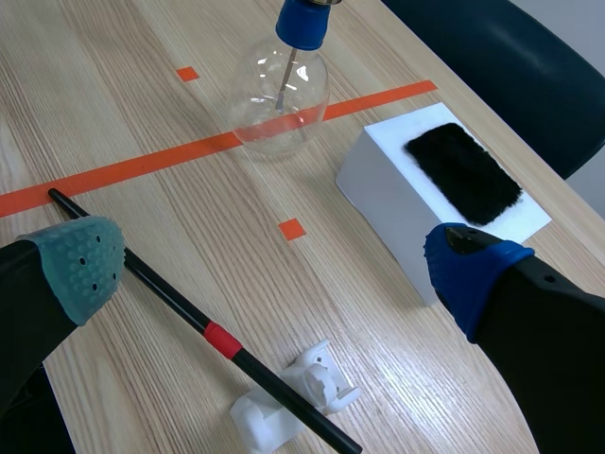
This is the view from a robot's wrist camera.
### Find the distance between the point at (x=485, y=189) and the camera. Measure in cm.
31.7 centimetres

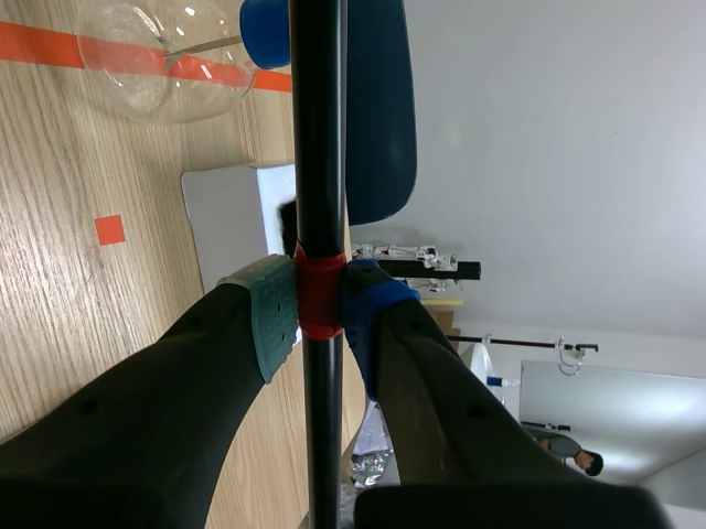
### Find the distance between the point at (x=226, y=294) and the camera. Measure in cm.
9.3 centimetres

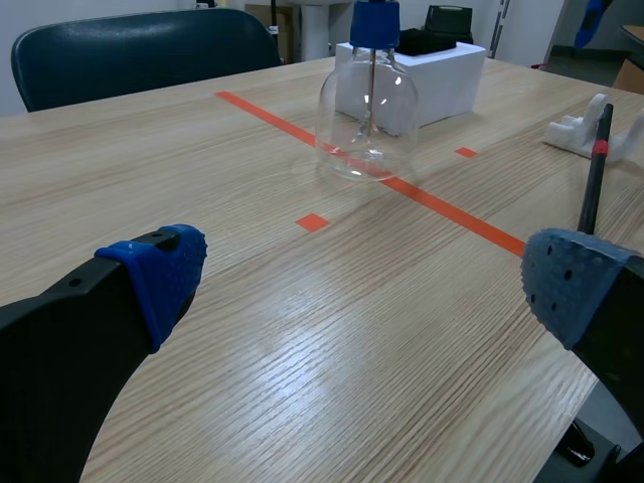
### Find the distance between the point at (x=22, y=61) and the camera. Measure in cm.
51.3 centimetres

